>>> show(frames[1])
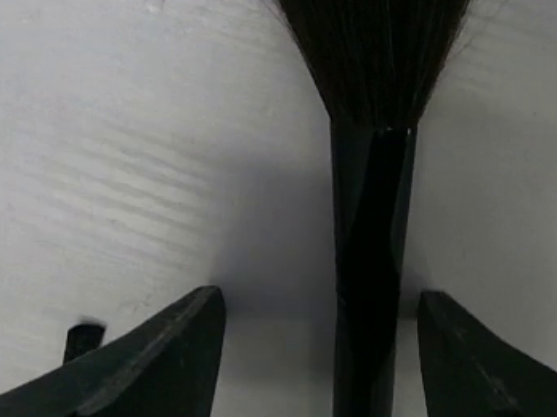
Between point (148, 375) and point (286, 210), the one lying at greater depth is point (286, 210).
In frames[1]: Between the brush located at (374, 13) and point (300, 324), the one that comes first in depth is the brush located at (374, 13).
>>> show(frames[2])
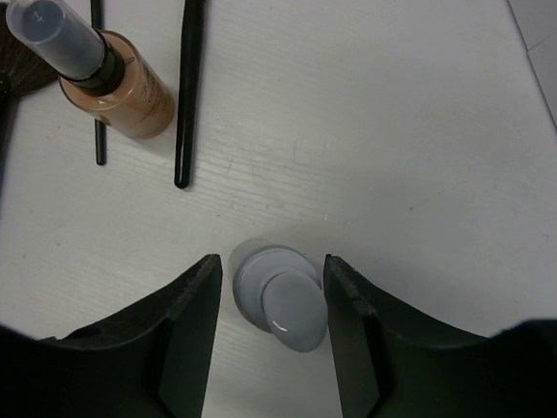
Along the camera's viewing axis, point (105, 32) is 6.2 in out.
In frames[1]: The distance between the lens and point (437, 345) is 4.8 in.
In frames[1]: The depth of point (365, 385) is 5.7 in.
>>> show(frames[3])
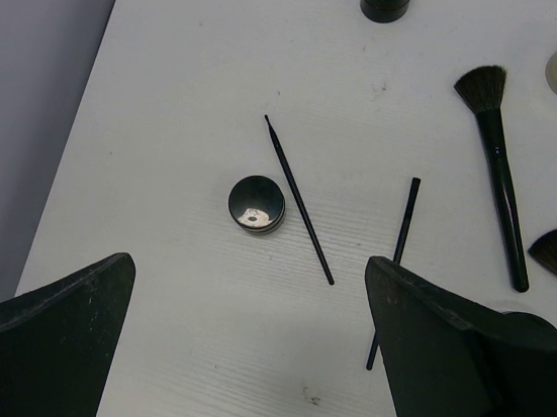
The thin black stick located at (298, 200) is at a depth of 13.5 in.
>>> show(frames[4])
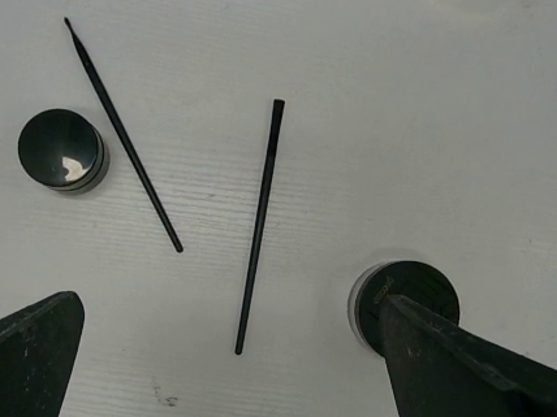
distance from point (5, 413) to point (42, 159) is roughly 8.2 in
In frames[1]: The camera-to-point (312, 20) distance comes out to 4.6 in.
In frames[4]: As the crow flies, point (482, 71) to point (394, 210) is 4.4 in.
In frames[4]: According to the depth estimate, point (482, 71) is 13.8 in from the camera.
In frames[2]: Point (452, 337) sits 2.7 in from the camera.
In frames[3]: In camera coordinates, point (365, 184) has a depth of 13.5 in.
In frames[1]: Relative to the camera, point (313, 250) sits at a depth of 5.7 in.
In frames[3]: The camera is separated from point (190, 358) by 12.8 in.
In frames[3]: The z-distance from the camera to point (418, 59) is 14.3 in.
